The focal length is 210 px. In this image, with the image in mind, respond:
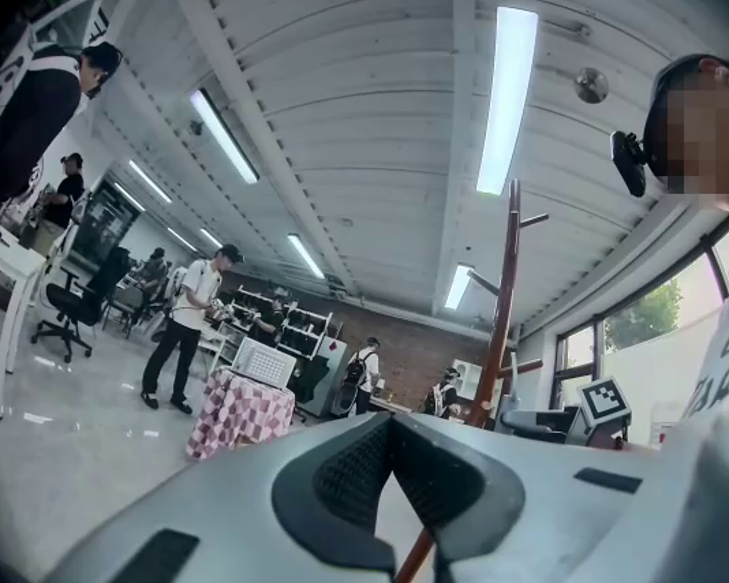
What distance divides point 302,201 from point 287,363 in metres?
2.22

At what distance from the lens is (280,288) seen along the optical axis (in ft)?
16.10

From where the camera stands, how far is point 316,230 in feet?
10.67

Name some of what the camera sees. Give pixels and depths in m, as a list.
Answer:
- stand (507, 291): 0.371 m

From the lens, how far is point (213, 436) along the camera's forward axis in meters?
1.04

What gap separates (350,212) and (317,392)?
315.5 centimetres

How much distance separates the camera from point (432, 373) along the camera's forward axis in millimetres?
3806

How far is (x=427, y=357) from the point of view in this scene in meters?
3.98

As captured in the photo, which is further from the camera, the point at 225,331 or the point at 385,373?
the point at 225,331

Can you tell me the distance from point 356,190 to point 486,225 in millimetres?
1533

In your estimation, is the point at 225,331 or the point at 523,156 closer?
the point at 523,156

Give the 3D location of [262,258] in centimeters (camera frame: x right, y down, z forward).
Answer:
(-256.7, -85.0, 505.8)

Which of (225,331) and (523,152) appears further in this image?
(225,331)

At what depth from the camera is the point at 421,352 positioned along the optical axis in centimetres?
406.0

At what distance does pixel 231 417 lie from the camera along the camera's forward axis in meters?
1.10

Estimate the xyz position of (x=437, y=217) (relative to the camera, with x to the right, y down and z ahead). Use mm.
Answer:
(819, -864, 2235)

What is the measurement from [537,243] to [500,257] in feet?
1.68

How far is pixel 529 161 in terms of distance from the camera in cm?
123.4
